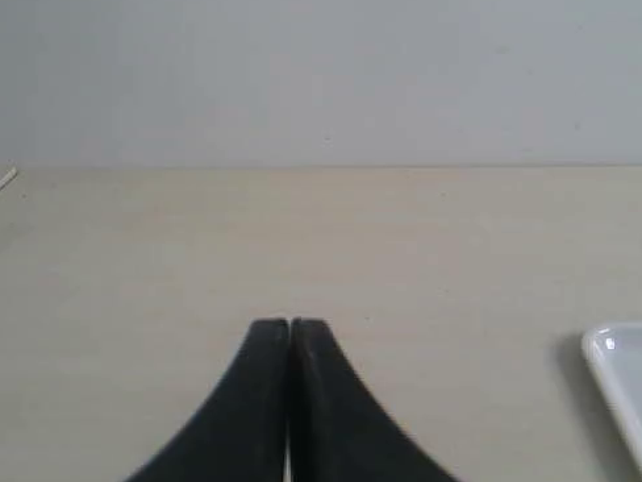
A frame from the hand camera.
Prompt: Give the depth of pixel column 378, row 73 relative to the camera.
Options: 63.7 centimeters | 32.6 centimeters
Response: 63.7 centimeters

Prompt: Please compute the straight-line distance between pixel column 532, row 223 and pixel column 378, row 73.
Options: 41.2 centimeters | 20.5 centimeters
Response: 20.5 centimeters

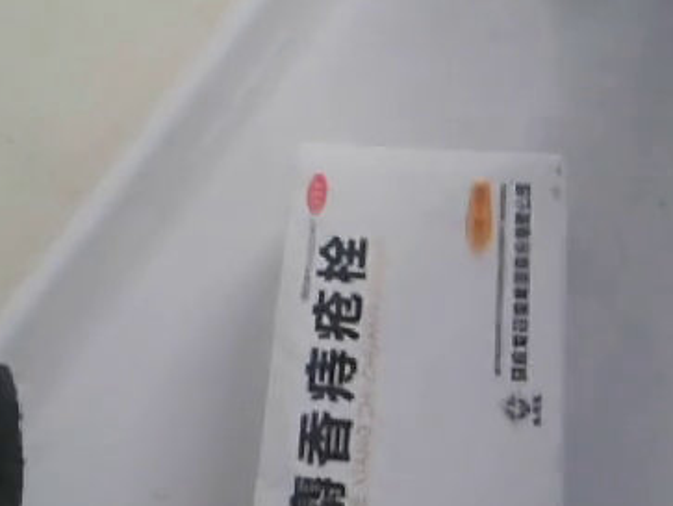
Prompt: Give the depth of pixel column 469, row 412 relative to the camera.
Options: 137.6 centimeters | 17.3 centimeters | 34.5 centimeters | 68.9 centimeters
Response: 17.3 centimeters

Prompt: Please compute the straight-line distance between pixel column 406, row 495 and pixel column 78, row 379.
Options: 16.9 centimeters | 4.9 centimeters | 9.1 centimeters
Response: 9.1 centimeters

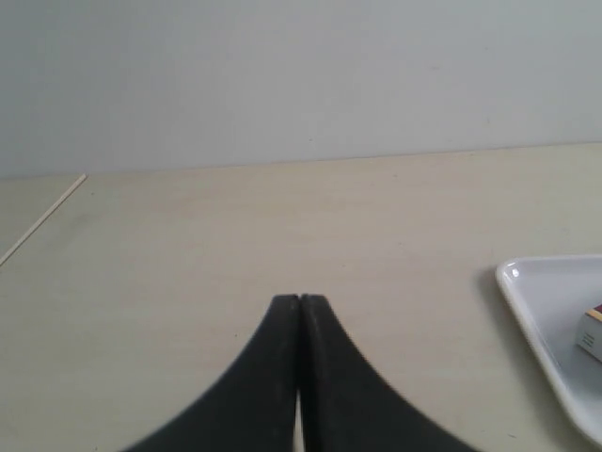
Prompt: Give the depth of pixel column 397, row 293 relative to the camera.
Options: 42.0 centimeters | 9.9 centimeters | 86.5 centimeters | 20.4 centimeters
Response: 42.0 centimeters

Prompt: Please compute the straight-line distance between pixel column 510, row 32 and pixel column 396, row 331.
Options: 42.9 centimeters | 29.5 centimeters
Response: 42.9 centimeters

